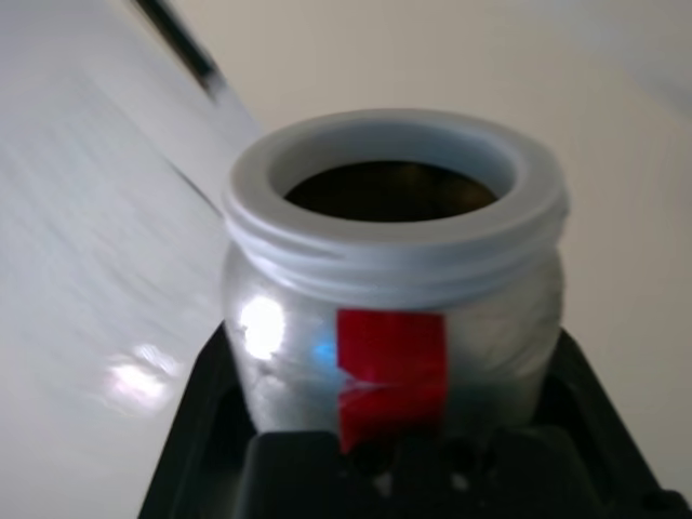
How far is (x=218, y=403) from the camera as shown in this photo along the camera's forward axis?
0.078 meters

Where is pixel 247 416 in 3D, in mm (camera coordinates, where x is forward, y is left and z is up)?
(84, 20, -31)

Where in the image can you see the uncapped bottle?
(394, 269)

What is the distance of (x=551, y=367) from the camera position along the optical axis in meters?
0.080

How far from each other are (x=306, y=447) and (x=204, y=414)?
24mm

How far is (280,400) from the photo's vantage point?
0.073 m

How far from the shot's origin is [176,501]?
2.49 inches

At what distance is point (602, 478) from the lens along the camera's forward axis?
6.7 cm

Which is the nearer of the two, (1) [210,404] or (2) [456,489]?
(2) [456,489]

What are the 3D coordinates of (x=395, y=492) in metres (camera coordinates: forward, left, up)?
(0.056, -0.006, -0.030)

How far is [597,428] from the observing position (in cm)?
7.1

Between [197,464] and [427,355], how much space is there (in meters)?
0.041

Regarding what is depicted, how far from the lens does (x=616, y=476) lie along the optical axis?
0.065m

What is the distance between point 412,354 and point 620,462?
38 millimetres

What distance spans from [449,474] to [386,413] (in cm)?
1.2

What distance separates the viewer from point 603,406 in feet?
0.241
